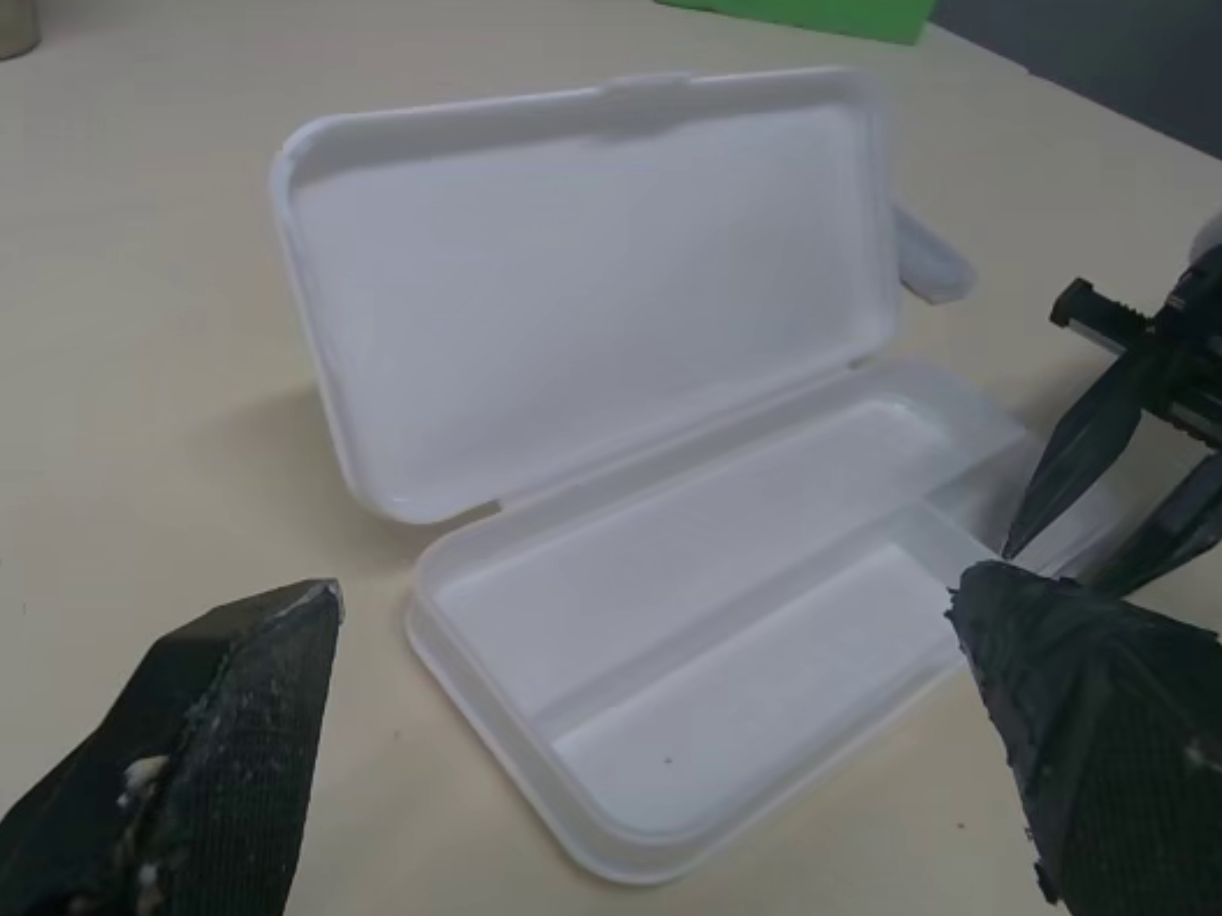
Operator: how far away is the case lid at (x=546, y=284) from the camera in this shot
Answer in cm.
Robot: 21.4
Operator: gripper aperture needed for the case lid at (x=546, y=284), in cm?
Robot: 8.5
